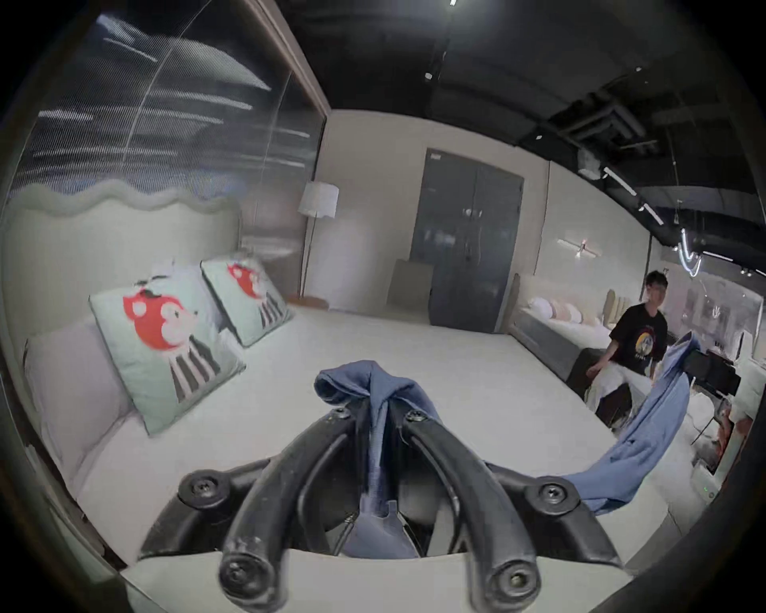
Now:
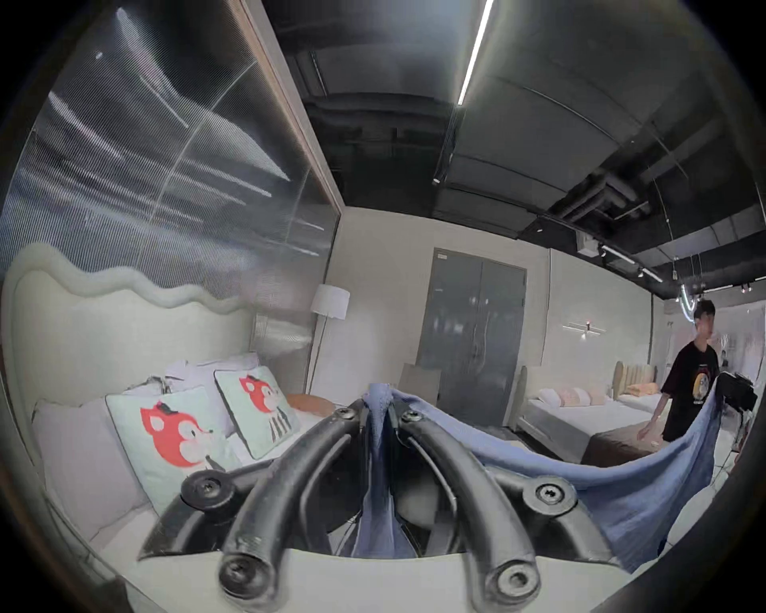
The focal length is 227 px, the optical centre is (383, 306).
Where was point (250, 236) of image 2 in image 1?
[232, 137]
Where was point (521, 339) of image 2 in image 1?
[515, 246]
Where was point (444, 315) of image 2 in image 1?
[437, 218]
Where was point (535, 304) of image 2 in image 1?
[531, 213]
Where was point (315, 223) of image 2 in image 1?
[299, 129]
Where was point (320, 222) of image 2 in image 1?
[304, 127]
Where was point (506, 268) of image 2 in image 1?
[502, 173]
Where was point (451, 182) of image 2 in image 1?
[445, 81]
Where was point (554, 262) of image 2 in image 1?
[553, 175]
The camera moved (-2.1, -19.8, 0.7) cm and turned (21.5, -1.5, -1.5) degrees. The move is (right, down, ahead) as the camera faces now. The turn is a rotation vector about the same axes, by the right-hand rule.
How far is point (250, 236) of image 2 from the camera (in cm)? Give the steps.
In image 1: (232, 137)
Lens distortion: too large to triangulate
Estimated depth ≈ 130.8 cm
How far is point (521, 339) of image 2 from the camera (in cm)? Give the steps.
In image 1: (515, 246)
Lens distortion: too large to triangulate
Estimated depth ≈ 283.8 cm
